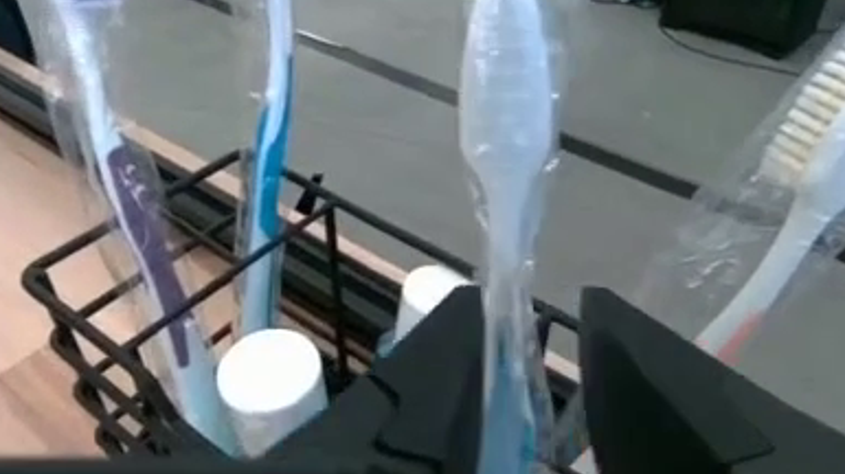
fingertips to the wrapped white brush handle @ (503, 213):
1.6 centimetres
